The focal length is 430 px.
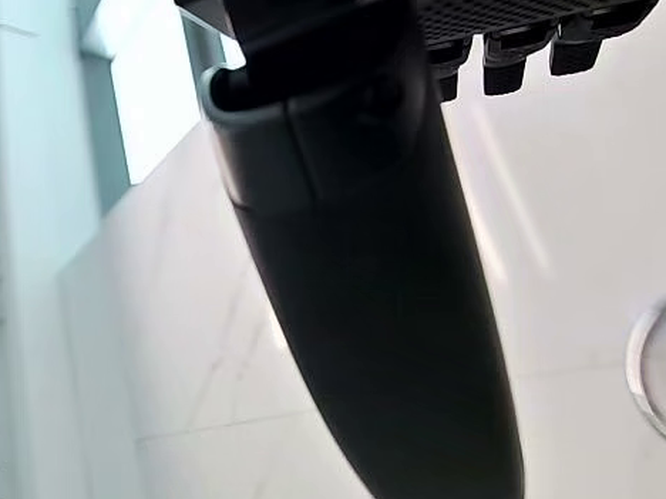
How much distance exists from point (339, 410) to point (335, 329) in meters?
0.015

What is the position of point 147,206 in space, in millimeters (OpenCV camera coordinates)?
(-416, -96, 938)

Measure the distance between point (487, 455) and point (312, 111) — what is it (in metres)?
0.056

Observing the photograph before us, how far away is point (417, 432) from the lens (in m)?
0.065

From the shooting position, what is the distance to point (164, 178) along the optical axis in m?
0.882

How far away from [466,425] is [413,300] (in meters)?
0.023

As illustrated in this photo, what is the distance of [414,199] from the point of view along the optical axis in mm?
50

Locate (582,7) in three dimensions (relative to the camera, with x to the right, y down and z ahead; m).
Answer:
(0.041, -0.040, 0.070)

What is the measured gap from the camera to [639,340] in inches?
14.00

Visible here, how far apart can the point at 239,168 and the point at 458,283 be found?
3.1 centimetres

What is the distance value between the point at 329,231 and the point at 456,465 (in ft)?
0.140

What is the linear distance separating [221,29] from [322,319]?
3.8 cm

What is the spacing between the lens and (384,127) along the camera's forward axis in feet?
0.153

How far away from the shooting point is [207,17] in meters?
0.050

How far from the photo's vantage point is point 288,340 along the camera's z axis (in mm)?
61

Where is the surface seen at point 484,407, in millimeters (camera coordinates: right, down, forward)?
(21, 22, 63)

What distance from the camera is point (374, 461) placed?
2.71 inches

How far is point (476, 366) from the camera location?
60 millimetres
